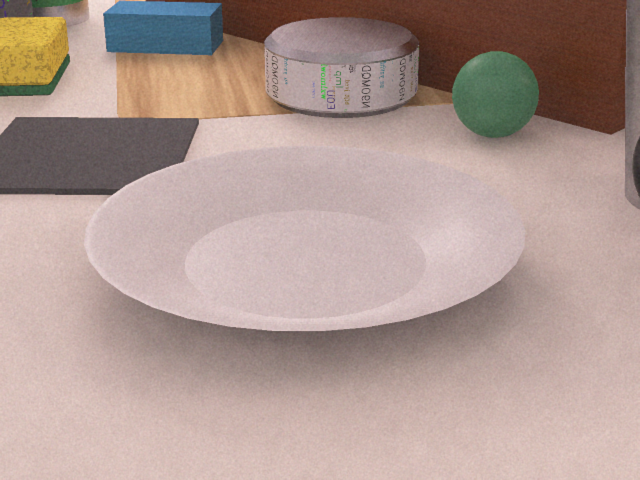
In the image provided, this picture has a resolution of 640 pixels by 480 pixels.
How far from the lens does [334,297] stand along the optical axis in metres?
0.39

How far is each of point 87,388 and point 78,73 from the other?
0.35 metres

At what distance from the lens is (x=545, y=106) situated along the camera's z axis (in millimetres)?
569

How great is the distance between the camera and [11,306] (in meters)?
0.39

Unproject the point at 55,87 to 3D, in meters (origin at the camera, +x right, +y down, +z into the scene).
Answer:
(-0.152, -0.088, 0.621)

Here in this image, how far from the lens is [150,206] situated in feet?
1.42

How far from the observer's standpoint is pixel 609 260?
1.376 feet

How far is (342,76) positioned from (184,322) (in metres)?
0.22

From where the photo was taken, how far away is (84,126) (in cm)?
55.4

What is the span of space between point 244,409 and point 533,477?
0.09 m

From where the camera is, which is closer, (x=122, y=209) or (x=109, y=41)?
(x=122, y=209)

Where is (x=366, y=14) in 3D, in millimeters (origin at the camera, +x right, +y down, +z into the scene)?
(27, -133, 636)

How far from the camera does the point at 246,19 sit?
71.1 cm

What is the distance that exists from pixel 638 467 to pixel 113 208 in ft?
0.72

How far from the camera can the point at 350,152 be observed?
474 mm

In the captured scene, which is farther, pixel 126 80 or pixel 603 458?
pixel 126 80
